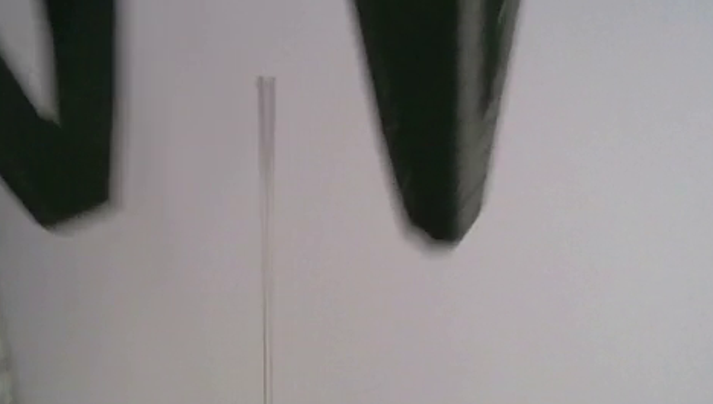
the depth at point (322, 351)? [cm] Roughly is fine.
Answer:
approx. 49 cm
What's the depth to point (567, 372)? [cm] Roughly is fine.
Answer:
approx. 46 cm
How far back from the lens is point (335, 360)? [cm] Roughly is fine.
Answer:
approx. 48 cm
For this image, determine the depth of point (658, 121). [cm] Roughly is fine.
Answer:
approx. 47 cm
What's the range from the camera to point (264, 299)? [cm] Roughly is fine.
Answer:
approx. 49 cm
